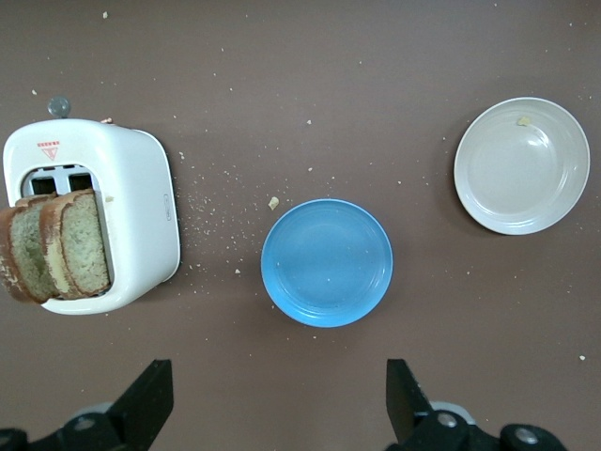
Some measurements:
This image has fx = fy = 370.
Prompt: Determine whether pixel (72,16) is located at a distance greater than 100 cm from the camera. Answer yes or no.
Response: No

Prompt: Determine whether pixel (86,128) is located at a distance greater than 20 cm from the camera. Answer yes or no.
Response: Yes

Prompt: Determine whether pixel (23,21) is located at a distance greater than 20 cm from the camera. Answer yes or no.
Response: Yes

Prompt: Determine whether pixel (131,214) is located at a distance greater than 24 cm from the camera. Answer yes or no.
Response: Yes

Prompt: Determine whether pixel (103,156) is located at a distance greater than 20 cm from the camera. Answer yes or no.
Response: Yes

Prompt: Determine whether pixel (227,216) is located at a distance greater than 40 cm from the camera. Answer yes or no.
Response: Yes

